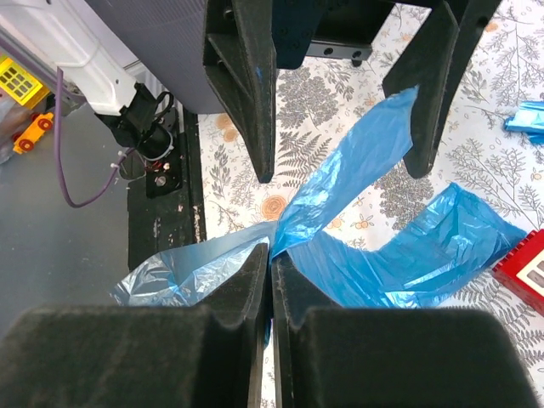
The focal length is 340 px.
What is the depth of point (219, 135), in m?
0.601
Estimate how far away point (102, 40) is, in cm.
74.2
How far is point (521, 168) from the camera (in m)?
0.406
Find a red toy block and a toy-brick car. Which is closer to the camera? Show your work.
Red toy block: at (527, 268), depth ≈ 33.2 cm
Toy-brick car: at (34, 133), depth ≈ 77.2 cm
Depths: 33.2 < 77.2
Closer: red toy block
